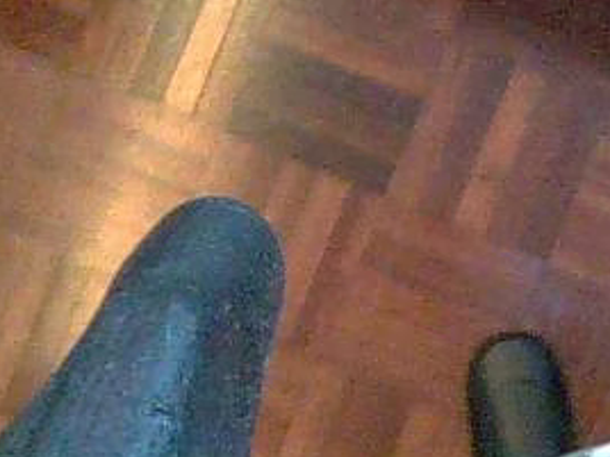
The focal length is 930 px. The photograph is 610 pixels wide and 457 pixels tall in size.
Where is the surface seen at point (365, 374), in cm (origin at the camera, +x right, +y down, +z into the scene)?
(4.4, 10.4, 65.5)

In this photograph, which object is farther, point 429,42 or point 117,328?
point 429,42

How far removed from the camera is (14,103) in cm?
68.5

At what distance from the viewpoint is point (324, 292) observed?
25.98 inches

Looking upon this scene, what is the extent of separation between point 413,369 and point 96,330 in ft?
1.94

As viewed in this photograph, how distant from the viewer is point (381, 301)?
65.5 centimetres

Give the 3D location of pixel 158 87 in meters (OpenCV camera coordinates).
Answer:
(-0.104, -0.102, 0.673)

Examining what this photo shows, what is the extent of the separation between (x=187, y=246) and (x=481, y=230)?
1.889 feet

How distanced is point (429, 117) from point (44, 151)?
27.7cm

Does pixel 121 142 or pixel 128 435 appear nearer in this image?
pixel 128 435

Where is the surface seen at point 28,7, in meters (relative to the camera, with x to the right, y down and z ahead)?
(-0.198, -0.161, 0.687)

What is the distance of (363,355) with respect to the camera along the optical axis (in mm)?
655

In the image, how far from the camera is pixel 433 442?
64.7 cm

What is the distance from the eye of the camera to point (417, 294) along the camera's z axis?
652mm

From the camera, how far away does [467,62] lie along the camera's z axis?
0.65 metres

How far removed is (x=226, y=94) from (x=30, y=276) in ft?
0.63

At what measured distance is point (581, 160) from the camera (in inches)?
25.11

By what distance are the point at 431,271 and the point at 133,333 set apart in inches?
23.16

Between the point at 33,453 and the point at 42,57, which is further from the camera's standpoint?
the point at 42,57

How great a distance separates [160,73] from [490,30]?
9.45 inches

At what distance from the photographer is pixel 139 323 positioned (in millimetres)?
73
